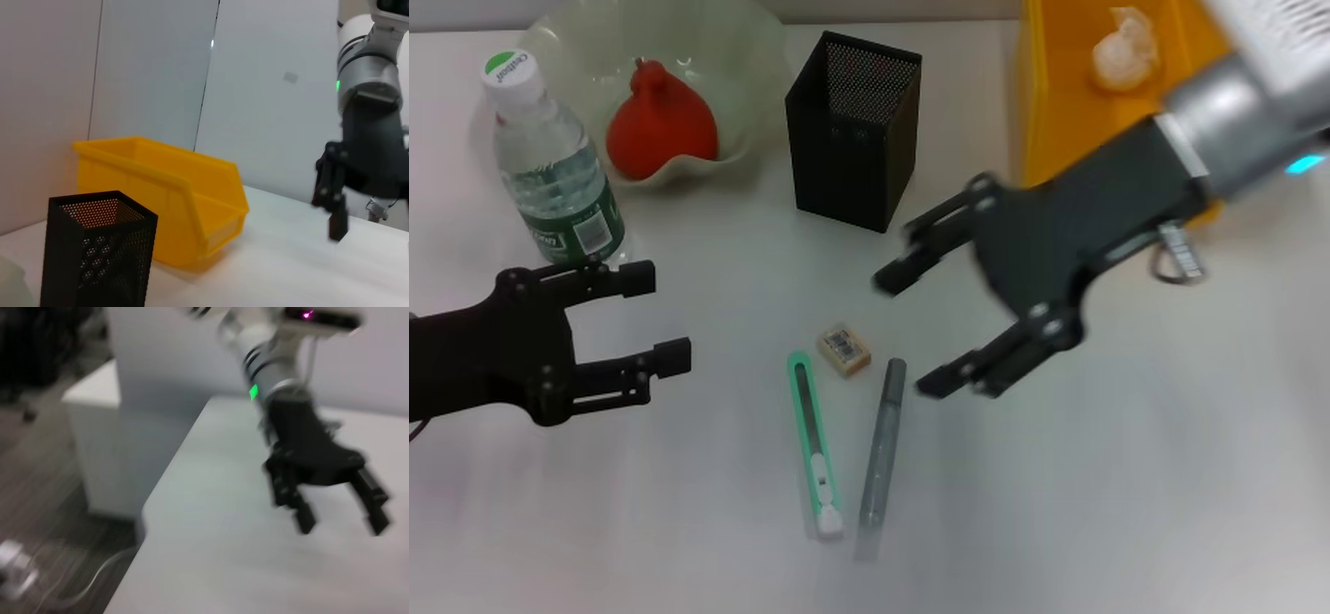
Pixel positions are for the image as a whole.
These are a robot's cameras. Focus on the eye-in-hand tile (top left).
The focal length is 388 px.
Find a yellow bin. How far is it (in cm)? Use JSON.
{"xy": [167, 199], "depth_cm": 46.2}
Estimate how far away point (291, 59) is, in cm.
86.7
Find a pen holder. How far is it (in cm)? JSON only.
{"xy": [96, 256], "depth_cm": 31.7}
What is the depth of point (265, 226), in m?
0.679
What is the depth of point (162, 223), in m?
0.473
